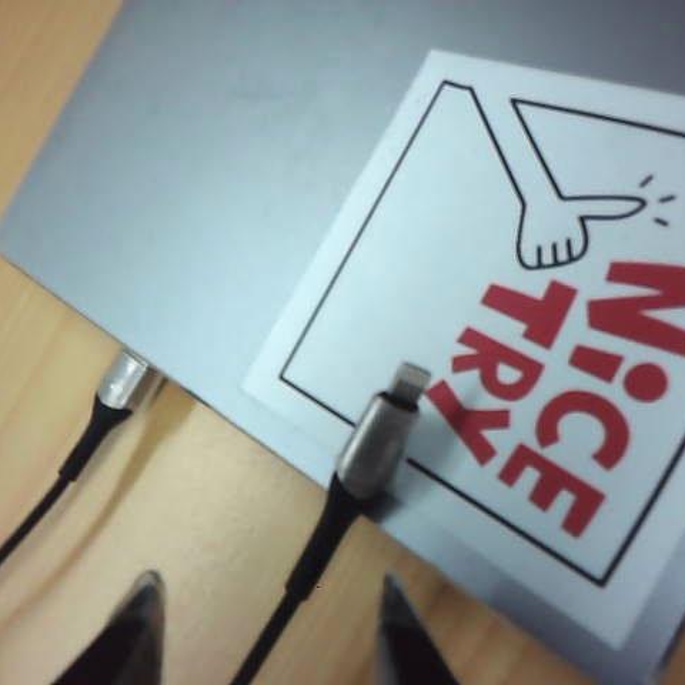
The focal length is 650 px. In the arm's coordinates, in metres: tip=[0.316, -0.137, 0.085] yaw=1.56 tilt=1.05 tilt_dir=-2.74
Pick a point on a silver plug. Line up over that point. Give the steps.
Silver plug: at (368, 460)
Going straight down, the gripper lands at: (430, 613)
Error right in the image: about 0.005 m (as if seen from straight overhead; perspective puts the point's pixel left of the landing spot)
Error up in the image: about 0.025 m
Image right, in the arm's axes = (cos(yaw), sin(yaw)) = (cos(1.56), sin(1.56)) = (0.011, 1.000)
Image up, in the arm's axes = (-sin(yaw), cos(yaw)) = (-1.000, 0.011)
Move = error right * image right + error up * image up = 0.005 * (0.011, 1.000) + 0.025 * (-1.000, 0.011) = (-0.025, 0.005) m
Goal = tip + move = (0.316, -0.137) + (-0.025, 0.005) = (0.291, -0.132) m
Distance to move = sqrt((-0.025)^2 + 0.005^2) = 0.025 m
Lined up before the move (within 0.02 m)? 0.025 >= 0.02, so no
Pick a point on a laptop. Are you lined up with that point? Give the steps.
Laptop: at (296, 199)
Going straight down, the gripper lands at: (430, 613)
Error right in the image: about -0.017 m
Error up in the image: about 0.093 m
Image right, in the arm's axes = (cos(yaw), sin(yaw)) = (cos(1.56), sin(1.56)) = (0.011, 1.000)
Image up, in the arm's axes = (-sin(yaw), cos(yaw)) = (-1.000, 0.011)
Move = error right * image right + error up * image up = -0.017 * (0.011, 1.000) + 0.093 * (-1.000, 0.011) = (-0.093, -0.016) m
Goal = tip + move = (0.316, -0.137) + (-0.093, -0.016) = (0.223, -0.153) m
Distance to move = sqrt((-0.093)^2 + (-0.016)^2) = 0.094 m
Lined up (within 0.02 m)? 0.094 >= 0.02, so no
